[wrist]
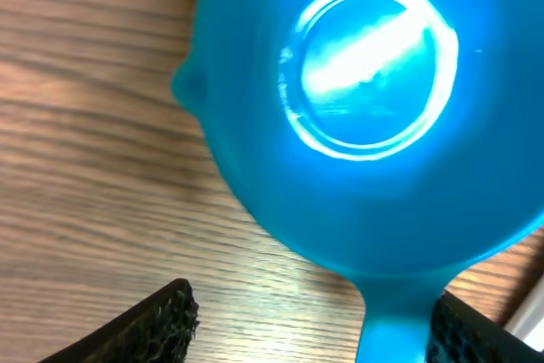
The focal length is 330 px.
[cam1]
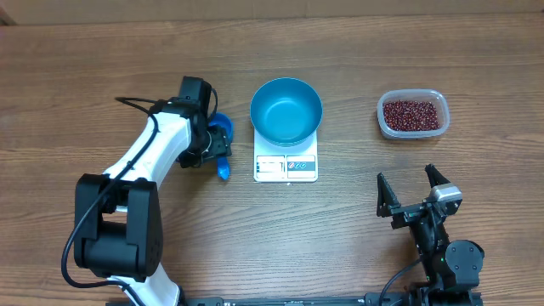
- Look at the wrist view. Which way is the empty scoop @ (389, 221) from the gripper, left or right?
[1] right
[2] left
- 1
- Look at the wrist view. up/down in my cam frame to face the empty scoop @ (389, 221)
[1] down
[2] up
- 2
